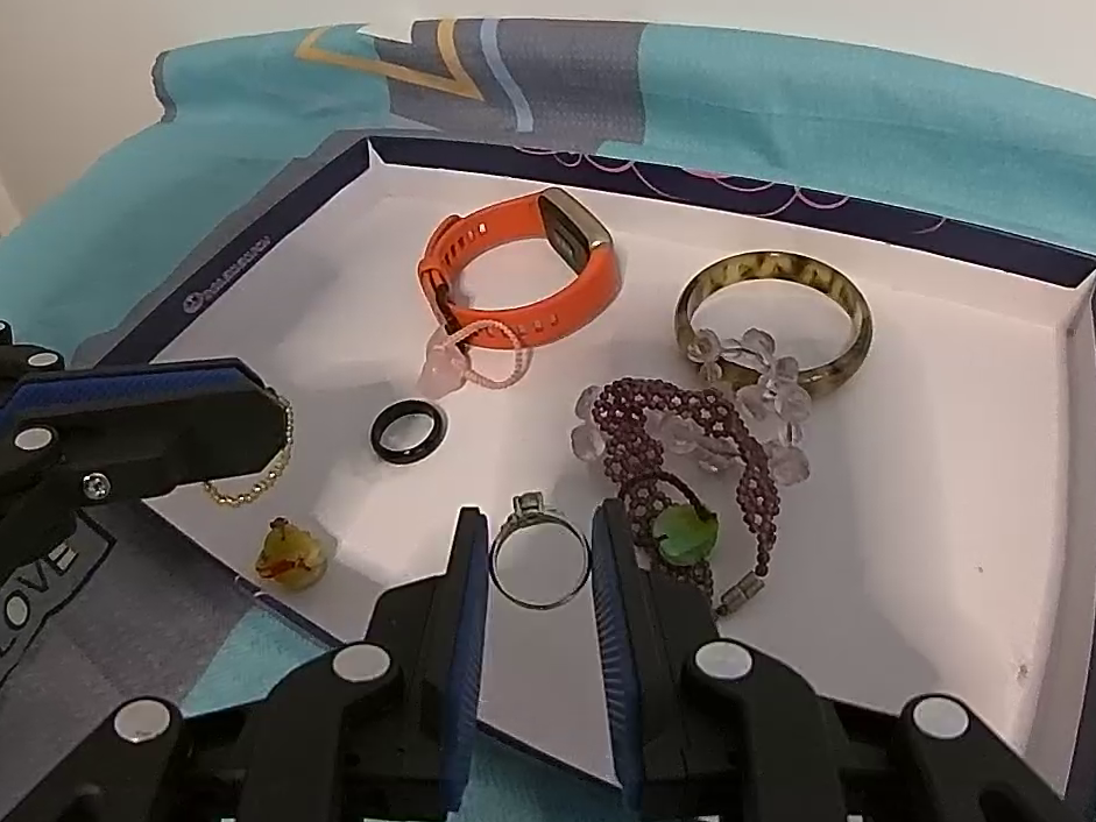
Moving your eyes upward from the bottom of the picture, which do you hit first: the orange watch near 579,238 or the charm near 295,558? Answer: the charm
With col = int(2 * x / width), which index would the charm near 295,558 get, column 0 or column 1? Answer: column 0
With y measured downward from the top of the image, whose center has the lower y number, the charm near 295,558 or the orange watch near 579,238? Answer: the orange watch
If a robot mixed up left and right and fetched what it thought was the left one of the charm near 295,558 and the orange watch near 579,238 in this image, which would it bring, the charm near 295,558 or the orange watch near 579,238? Answer: the orange watch
